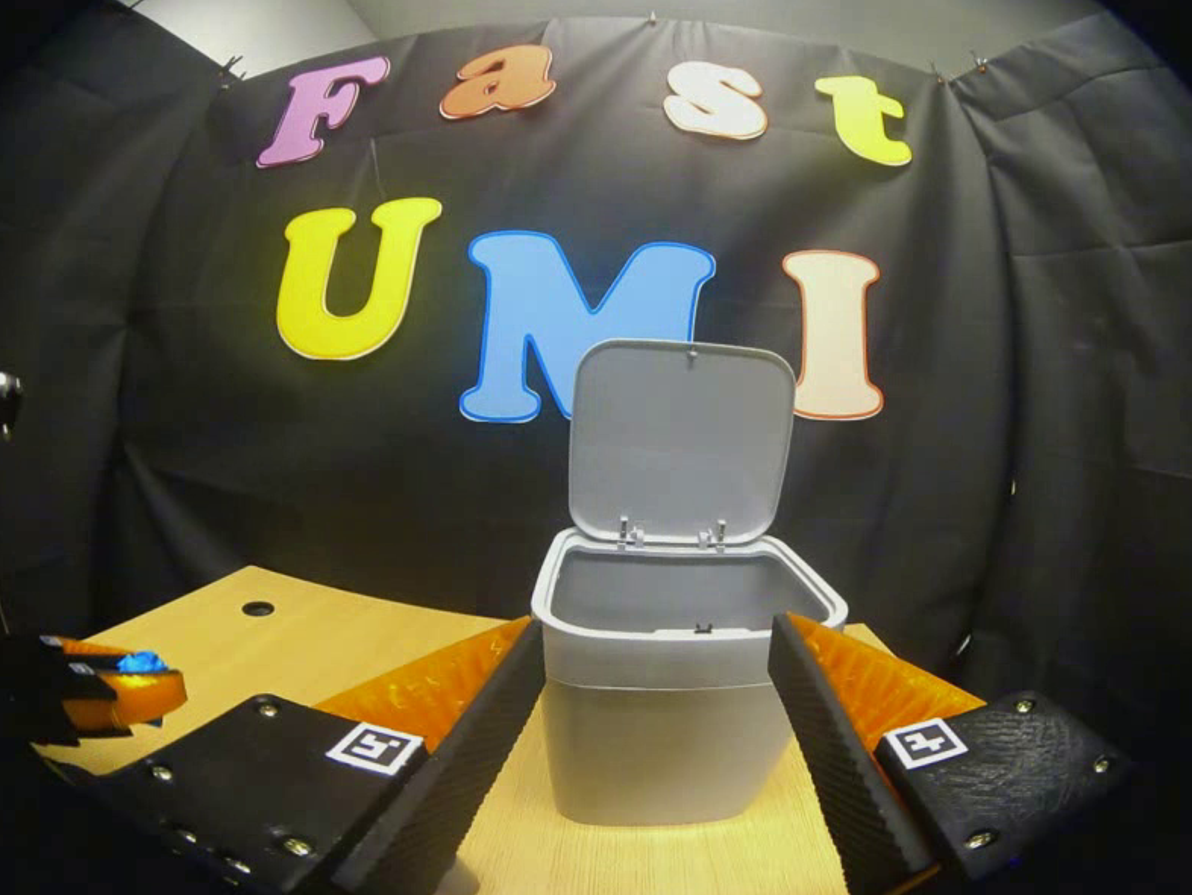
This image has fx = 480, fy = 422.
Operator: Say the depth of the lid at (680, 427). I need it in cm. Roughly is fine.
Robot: 42
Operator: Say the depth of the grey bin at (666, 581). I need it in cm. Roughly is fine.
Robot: 44
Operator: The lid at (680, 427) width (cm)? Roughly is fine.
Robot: 20
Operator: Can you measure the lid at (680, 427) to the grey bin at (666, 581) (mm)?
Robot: 172
